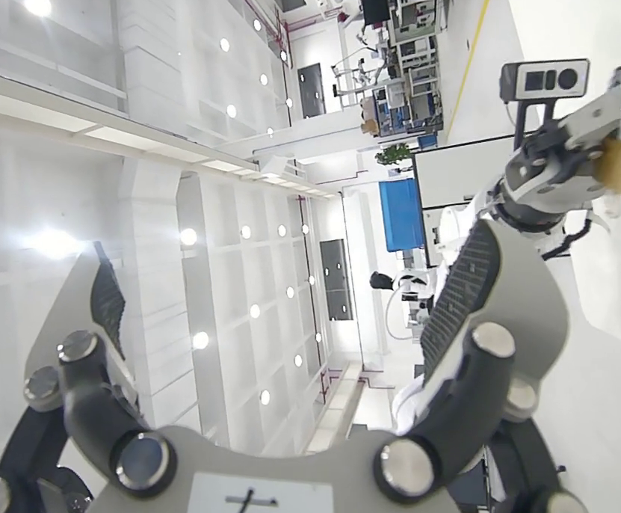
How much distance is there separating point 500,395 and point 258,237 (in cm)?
658.5

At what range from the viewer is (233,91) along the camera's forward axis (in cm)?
619.1

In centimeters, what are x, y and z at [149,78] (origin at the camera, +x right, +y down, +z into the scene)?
(-183.2, -208.5, 385.2)

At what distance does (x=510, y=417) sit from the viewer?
0.291 ft

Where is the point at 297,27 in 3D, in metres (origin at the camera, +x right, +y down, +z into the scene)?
(-0.174, -5.144, 7.605)

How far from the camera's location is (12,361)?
278.9 centimetres

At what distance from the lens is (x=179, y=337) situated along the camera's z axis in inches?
170.07

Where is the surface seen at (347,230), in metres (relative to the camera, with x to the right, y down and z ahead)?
(0.922, -0.557, 7.913)

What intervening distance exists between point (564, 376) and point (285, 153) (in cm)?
477.2

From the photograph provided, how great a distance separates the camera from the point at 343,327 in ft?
27.147

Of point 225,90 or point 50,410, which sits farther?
point 225,90

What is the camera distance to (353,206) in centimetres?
775.3

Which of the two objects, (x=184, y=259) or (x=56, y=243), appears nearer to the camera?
(x=56, y=243)

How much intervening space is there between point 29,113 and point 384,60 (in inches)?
229.74

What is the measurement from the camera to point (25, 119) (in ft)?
8.729

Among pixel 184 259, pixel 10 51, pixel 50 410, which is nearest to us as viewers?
pixel 50 410

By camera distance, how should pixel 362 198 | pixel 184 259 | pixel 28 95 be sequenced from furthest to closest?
pixel 362 198, pixel 184 259, pixel 28 95

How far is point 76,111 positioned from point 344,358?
284.34 inches

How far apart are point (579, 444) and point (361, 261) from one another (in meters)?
5.418

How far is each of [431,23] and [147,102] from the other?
4251 mm

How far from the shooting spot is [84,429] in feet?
0.241

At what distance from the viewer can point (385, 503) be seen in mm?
67

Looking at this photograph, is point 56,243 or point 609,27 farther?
point 56,243
